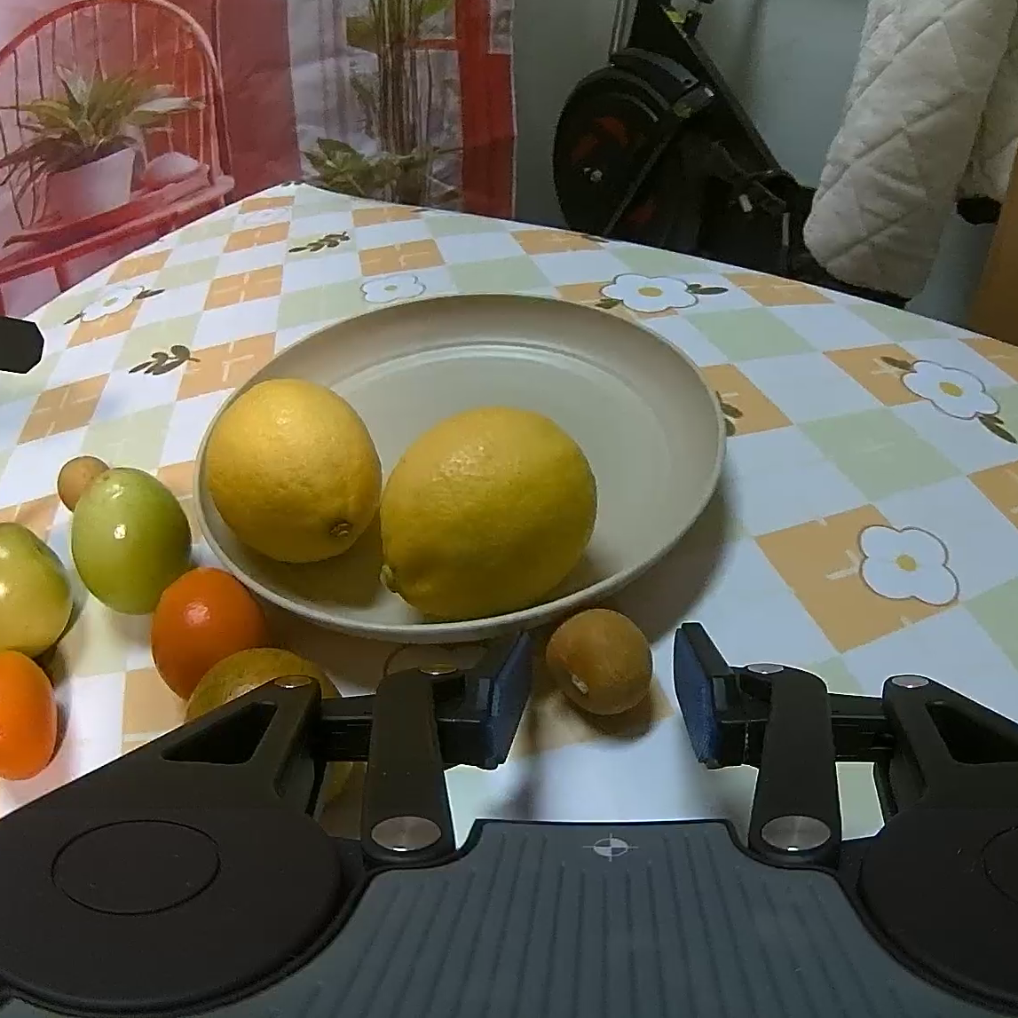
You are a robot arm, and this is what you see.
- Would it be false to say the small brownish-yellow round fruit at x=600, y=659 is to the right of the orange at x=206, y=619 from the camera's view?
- No
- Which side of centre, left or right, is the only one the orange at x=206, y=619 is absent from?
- Right
